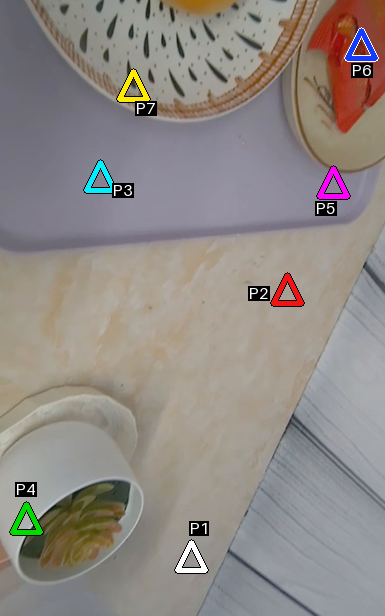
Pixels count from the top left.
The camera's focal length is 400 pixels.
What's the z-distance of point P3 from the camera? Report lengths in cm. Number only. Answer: 25.4
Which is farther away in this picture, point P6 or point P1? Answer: point P1
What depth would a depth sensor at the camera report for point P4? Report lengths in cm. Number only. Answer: 24.5
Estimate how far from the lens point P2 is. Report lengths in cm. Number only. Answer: 44.0
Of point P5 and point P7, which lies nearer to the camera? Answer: point P7
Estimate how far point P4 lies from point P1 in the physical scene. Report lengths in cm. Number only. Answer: 38.5
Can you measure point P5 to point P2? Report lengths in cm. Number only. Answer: 11.6
